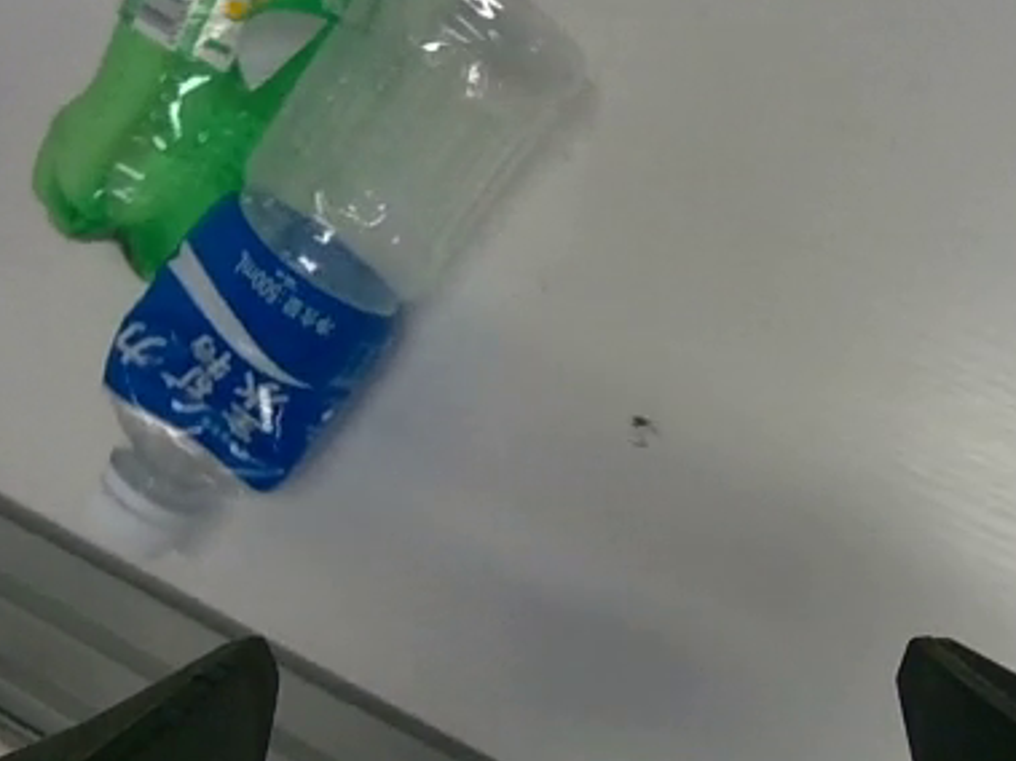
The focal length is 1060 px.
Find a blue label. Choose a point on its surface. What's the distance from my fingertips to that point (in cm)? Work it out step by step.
Where the fingertips would meet: pixel (583, 663), depth ≈ 14.9 cm
Blue label: pixel (247, 357), depth ≈ 29.8 cm
Forward = object depth - fingertip depth = 29.8 - 14.9 = 14.9 cm
Right of the fingertips ≈ -9.7 cm
Down from the fingertips ≈ -6.3 cm
Total distance = sqrt(forward^2 + right^2 + down^2) = sqrt(14.9^2 + (-9.7)^2 + (-6.3)^2) = 18.9 cm
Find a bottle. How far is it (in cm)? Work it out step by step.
Position in the image: (443, 76)
Edges: (228, 198), (398, 324)
Span in the image = sqrt((398 - 228)^2 + (324 - 198)^2) = 212 px
Real span ≈ 5.9 cm
Depth = focal length * real span / span in the image = 1060 * 5.9 / 212 = 29.5 cm
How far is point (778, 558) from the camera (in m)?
0.311
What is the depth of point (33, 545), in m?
0.383
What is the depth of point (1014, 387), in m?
0.294
